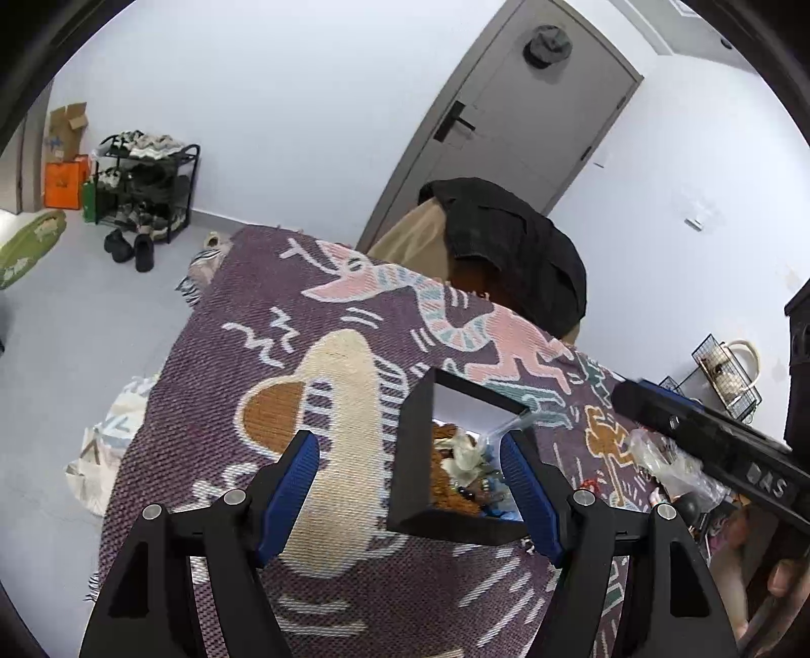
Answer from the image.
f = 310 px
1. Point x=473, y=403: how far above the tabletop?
0.039 m
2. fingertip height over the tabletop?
0.101 m
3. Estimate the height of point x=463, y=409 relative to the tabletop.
0.028 m
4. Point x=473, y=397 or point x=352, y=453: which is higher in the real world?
point x=473, y=397
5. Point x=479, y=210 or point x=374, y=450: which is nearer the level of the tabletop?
point x=374, y=450
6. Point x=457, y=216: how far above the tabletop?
0.072 m
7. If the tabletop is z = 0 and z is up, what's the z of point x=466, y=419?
0.019 m
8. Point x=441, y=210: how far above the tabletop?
0.062 m
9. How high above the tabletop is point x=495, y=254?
0.049 m
